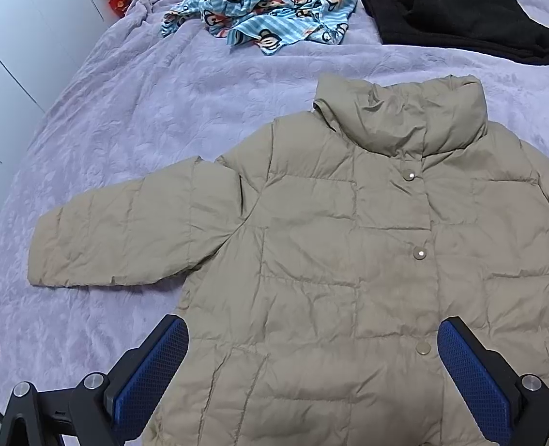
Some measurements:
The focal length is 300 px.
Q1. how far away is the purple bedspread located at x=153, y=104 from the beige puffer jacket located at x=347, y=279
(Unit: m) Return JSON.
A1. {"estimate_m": 0.490}

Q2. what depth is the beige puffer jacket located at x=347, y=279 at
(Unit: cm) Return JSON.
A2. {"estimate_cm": 29.6}

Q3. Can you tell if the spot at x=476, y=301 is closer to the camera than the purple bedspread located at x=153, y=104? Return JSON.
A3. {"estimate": true}

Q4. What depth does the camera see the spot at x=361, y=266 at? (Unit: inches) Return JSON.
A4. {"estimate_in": 11.8}

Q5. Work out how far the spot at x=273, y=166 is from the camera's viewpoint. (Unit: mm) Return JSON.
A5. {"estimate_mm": 360}

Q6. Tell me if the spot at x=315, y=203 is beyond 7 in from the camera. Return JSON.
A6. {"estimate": true}

